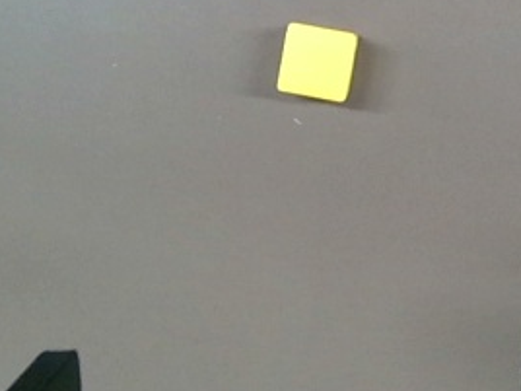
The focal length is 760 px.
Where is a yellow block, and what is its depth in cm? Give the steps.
Location: (317, 59)
Opposite edges: (311, 98), (324, 27)
Apparent size = sqrt((324 - 311)^2 + (98 - 27)^2) = 72 px
Physical size ≈ 5.1 cm
Depth = focal length * physical size / apparent size = 760 * 5.1 / 72 = 53.8 cm
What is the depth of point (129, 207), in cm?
59.5
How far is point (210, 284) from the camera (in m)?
0.598
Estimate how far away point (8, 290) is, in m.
0.603
